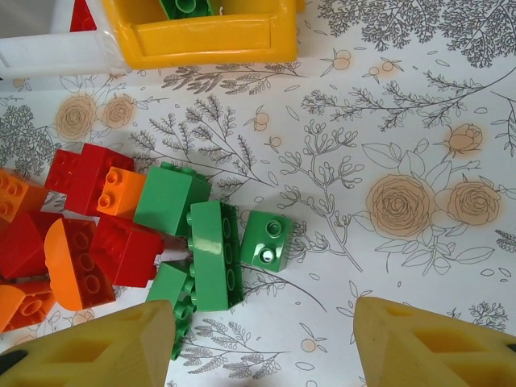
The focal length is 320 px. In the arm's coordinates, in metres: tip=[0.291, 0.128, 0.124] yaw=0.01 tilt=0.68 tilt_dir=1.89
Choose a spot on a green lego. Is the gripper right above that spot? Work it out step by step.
Green lego: at (266, 243)
Spot straight below the gripper: (305, 283)
Gap right in the picture ≈ -0.018 m
Gap up in the picture ≈ 0.024 m
Picture right, in the arm's axes = (cos(yaw), sin(yaw)) = (cos(0.01), sin(0.01)) = (1.000, 0.010)
Picture up, in the arm's axes = (-sin(yaw), cos(yaw)) = (-0.010, 1.000)
Move = gap right · picture right + gap up · picture up = -0.018 · (1.000, 0.010) + 0.024 · (-0.010, 1.000) = (-0.018, 0.024) m
Target = tip + move = (0.291, 0.128) + (-0.018, 0.024) = (0.273, 0.152) m
Length of the move = √((-0.018)² + 0.024²) = 0.030 m
Lined up (within 0.02 m)? 0.030 ≥ 0.02, so no
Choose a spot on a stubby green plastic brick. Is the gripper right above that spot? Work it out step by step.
Stubby green plastic brick: at (172, 189)
Spot straight below the gripper: (305, 283)
Gap right in the picture ≈ -0.075 m
Gap up in the picture ≈ 0.060 m
Picture right, in the arm's axes = (cos(yaw), sin(yaw)) = (cos(0.01), sin(0.01)) = (1.000, 0.010)
Picture up, in the arm's axes = (-sin(yaw), cos(yaw)) = (-0.010, 1.000)
Move = gap right · picture right + gap up · picture up = -0.075 · (1.000, 0.010) + 0.060 · (-0.010, 1.000) = (-0.076, 0.059) m
Target = tip + move = (0.291, 0.128) + (-0.076, 0.059) = (0.215, 0.187) m
Length of the move = √((-0.076)² + 0.059²) = 0.096 m
Lined up (within 0.02 m)? 0.096 ≥ 0.02, so no
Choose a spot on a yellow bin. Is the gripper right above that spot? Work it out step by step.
Yellow bin: at (255, 30)
Spot straight below the gripper: (305, 283)
Gap right in the picture ≈ -0.018 m
Gap up in the picture ≈ 0.152 m
Picture right, in the arm's axes = (cos(yaw), sin(yaw)) = (cos(0.01), sin(0.01)) = (1.000, 0.010)
Picture up, in the arm's axes = (-sin(yaw), cos(yaw)) = (-0.010, 1.000)
Move = gap right · picture right + gap up · picture up = -0.018 · (1.000, 0.010) + 0.152 · (-0.010, 1.000) = (-0.020, 0.152) m
Target = tip + move = (0.291, 0.128) + (-0.020, 0.152) = (0.271, 0.280) m
Length of the move = √((-0.020)² + 0.152²) = 0.153 m
Lined up (within 0.02 m)? 0.153 ≥ 0.02, so no
